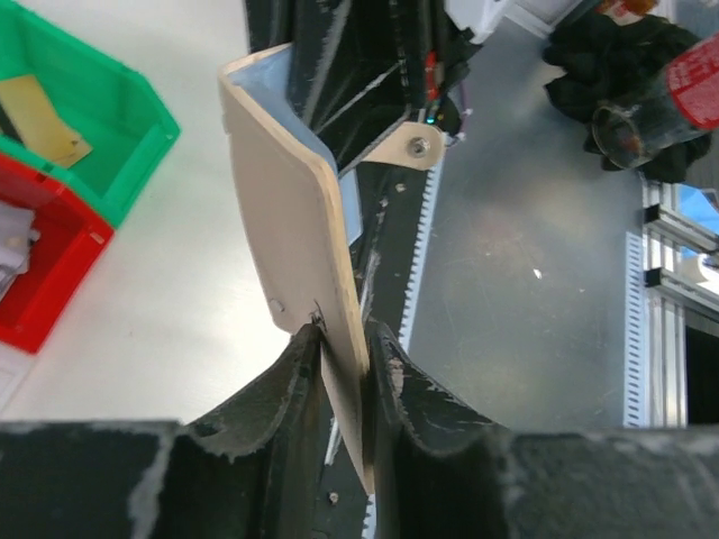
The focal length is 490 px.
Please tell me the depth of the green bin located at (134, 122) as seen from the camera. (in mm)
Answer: 458 millimetres
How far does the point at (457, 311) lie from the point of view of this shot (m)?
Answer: 0.582 metres
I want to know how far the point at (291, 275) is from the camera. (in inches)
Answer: 6.0 inches
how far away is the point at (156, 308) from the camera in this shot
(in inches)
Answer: 17.5 inches
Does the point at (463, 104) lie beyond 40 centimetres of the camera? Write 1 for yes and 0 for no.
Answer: 1
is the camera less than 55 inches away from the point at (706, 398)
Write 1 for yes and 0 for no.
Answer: 1
